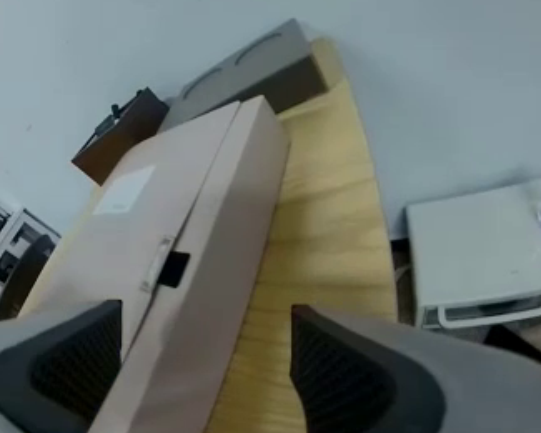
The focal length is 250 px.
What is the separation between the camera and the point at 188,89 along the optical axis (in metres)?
0.39

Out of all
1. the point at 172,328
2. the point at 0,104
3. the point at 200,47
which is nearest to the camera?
the point at 172,328

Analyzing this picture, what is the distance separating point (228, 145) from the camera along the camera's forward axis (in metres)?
0.18

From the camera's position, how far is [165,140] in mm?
242

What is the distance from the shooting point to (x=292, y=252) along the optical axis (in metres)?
0.17

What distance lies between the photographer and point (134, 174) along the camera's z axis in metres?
0.23

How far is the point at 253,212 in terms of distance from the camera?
176 mm

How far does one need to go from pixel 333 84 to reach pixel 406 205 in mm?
473

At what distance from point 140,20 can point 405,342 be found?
53.1 cm

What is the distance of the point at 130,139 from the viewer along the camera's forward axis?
0.35 meters

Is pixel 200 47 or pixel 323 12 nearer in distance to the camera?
pixel 323 12

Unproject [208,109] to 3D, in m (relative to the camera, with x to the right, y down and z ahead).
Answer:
(-0.070, -0.127, 0.272)

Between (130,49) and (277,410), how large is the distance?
56.6cm

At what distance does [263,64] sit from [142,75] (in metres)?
0.32

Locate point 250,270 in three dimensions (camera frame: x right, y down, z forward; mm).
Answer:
(-13, 36, 167)

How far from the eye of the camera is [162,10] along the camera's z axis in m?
0.32

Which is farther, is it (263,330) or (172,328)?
(263,330)

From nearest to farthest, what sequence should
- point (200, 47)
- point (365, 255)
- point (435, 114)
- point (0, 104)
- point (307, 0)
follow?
point (365, 255)
point (307, 0)
point (200, 47)
point (435, 114)
point (0, 104)

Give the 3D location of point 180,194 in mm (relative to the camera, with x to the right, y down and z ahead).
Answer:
(-64, -15, 170)

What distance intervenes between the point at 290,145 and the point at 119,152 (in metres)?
0.32

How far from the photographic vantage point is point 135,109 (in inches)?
14.47

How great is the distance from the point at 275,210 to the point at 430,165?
48.4 cm
